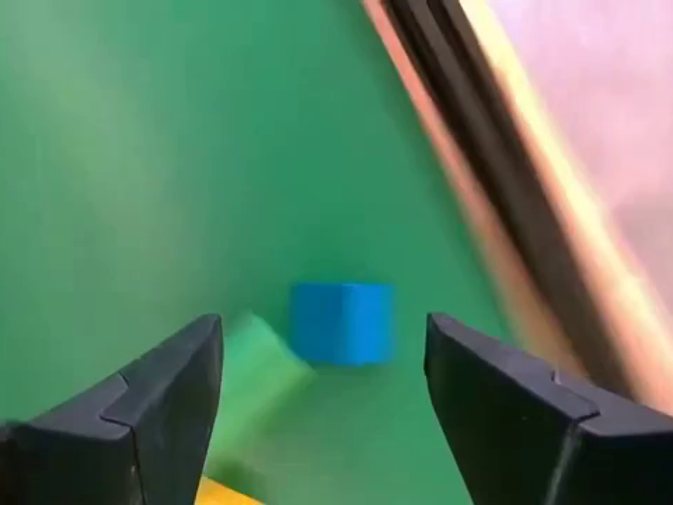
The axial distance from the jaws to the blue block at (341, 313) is 5.7 centimeters.
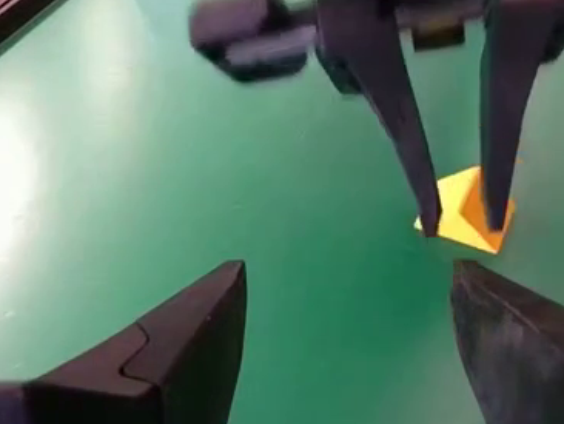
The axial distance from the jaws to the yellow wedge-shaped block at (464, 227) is 10.9 centimeters.
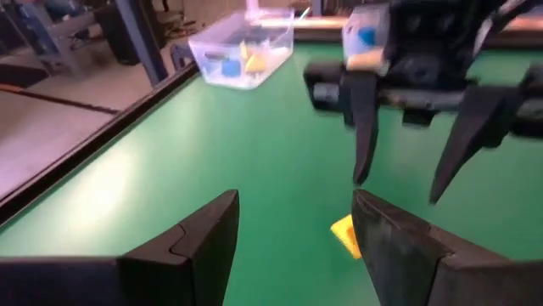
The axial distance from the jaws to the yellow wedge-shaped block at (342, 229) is 12.1 centimeters.
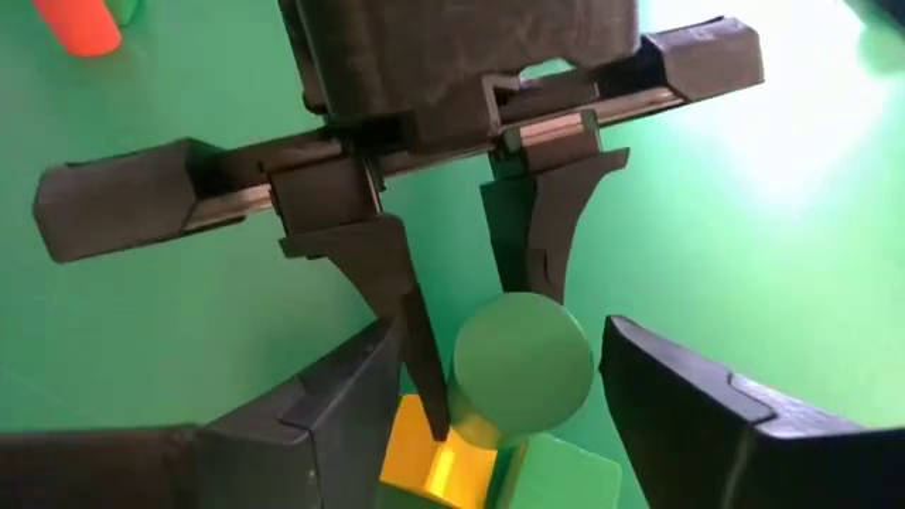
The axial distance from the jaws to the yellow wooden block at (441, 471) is 1.0 centimeters.
